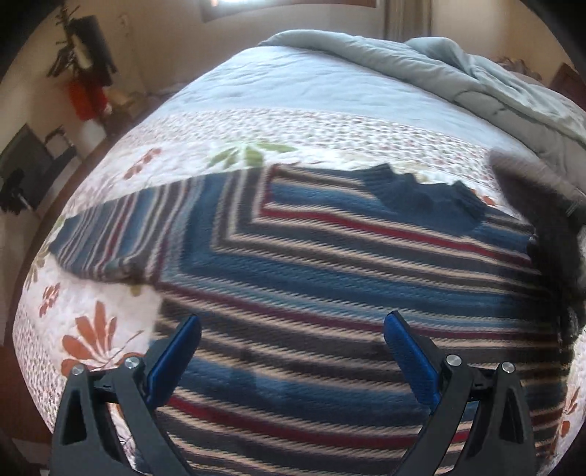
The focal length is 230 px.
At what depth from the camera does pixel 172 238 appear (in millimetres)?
207

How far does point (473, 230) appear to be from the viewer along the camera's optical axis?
20.1 centimetres

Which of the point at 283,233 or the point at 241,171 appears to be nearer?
the point at 283,233

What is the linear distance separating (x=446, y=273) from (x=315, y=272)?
13.0 cm

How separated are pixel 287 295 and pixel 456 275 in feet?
0.540

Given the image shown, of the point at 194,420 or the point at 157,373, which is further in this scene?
the point at 194,420

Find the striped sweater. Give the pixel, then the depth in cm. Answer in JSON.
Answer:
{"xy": [330, 278], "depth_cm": 19.0}

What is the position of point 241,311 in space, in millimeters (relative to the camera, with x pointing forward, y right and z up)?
(176, -41, -51)

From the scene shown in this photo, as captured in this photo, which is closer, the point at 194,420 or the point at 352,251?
the point at 194,420

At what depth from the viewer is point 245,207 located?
23.7 cm

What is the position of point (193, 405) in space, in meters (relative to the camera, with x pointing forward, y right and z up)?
(0.132, -0.078, -0.124)

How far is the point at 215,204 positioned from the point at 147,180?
7.86 inches

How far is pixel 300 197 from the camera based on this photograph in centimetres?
24.4

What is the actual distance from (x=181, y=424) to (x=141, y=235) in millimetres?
208

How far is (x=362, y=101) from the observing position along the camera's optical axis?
44.7 cm

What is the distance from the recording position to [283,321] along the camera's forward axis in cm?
17.2

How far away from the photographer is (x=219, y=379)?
146mm

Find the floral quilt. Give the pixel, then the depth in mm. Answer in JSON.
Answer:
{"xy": [110, 322], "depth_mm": 177}

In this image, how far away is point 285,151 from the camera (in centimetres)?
33.7
